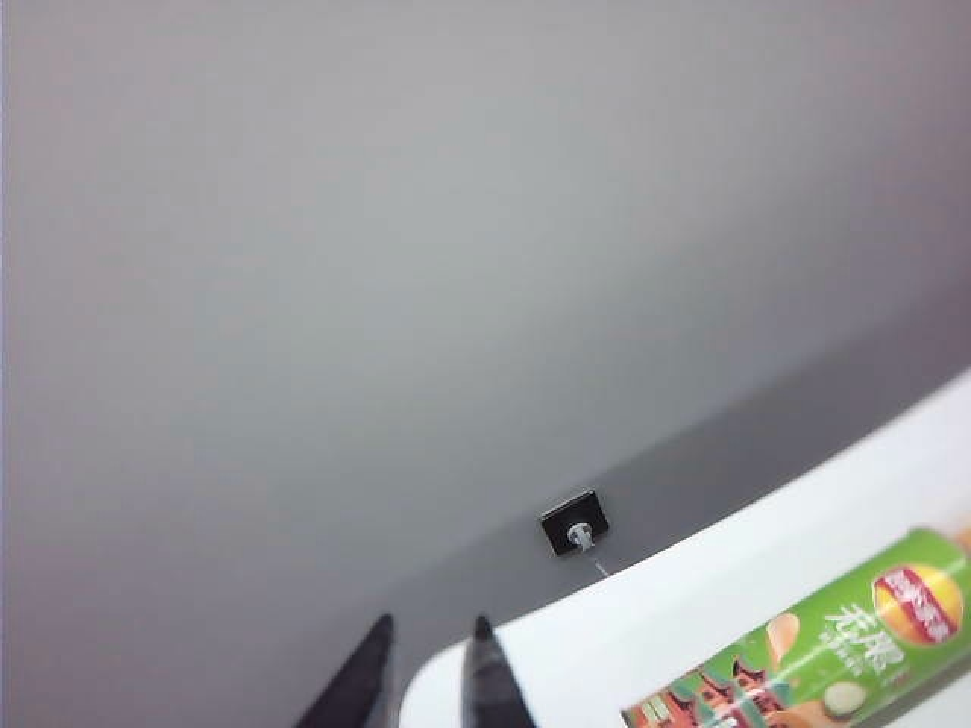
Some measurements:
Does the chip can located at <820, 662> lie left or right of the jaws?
right
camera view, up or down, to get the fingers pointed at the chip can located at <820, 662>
down
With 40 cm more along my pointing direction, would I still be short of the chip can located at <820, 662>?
no
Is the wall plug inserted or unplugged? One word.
Inserted
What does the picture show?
A tilted view of a white surface against a grey wall, with a green chip can lying on it, a black wall socket with a plug, and dark gripper tips at the bottom edge.
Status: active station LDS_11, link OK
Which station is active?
LDS_11
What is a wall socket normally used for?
Supplying electrical power
